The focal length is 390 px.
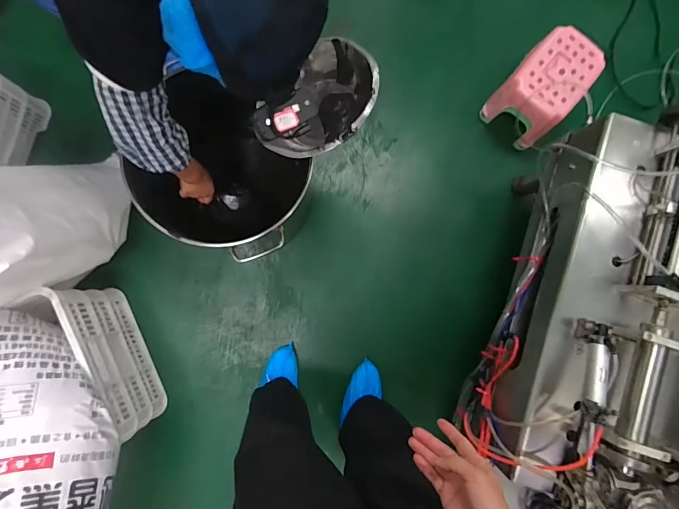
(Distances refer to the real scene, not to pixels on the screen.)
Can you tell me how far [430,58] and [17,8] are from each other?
1.332m

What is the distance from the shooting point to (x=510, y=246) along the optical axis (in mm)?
1366

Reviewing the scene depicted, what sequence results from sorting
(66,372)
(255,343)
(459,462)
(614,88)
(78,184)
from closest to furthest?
(459,462), (66,372), (78,184), (255,343), (614,88)

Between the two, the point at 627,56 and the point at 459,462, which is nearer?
the point at 459,462

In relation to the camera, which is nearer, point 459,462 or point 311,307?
point 459,462

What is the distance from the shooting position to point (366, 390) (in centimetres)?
116.4

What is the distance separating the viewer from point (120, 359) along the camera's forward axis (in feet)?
3.456

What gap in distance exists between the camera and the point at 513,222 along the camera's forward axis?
133.6 cm

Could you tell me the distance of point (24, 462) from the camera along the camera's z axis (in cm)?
71.4

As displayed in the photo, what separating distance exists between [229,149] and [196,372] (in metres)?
0.672

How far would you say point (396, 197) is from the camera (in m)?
1.311

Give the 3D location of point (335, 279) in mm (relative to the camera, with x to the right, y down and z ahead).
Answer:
(-13, 82, 1275)

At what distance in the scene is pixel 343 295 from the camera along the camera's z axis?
1.289m

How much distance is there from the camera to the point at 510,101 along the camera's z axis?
115.9 cm

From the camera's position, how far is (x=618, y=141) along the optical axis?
0.849 metres

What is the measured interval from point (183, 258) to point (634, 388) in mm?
1149

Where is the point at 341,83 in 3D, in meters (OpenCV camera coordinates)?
(0.004, -0.361, 0.822)

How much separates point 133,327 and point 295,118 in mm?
905

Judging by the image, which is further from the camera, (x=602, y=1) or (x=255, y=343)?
(x=602, y=1)

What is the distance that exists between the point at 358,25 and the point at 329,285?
37.07 inches

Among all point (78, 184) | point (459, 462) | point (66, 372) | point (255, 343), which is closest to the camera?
point (459, 462)

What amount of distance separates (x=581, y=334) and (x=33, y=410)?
3.596ft

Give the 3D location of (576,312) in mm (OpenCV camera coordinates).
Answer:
(496, 122, 812)
